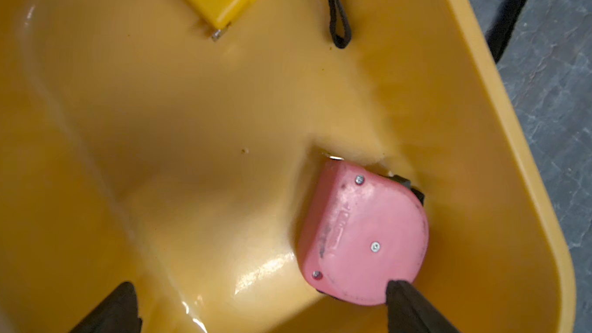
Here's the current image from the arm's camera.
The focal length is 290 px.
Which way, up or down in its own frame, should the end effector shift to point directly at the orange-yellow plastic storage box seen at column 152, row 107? Move the gripper up.
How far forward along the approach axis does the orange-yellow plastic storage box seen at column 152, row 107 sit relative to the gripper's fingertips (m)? 0.071 metres more.
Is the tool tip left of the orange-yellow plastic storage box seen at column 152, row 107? no
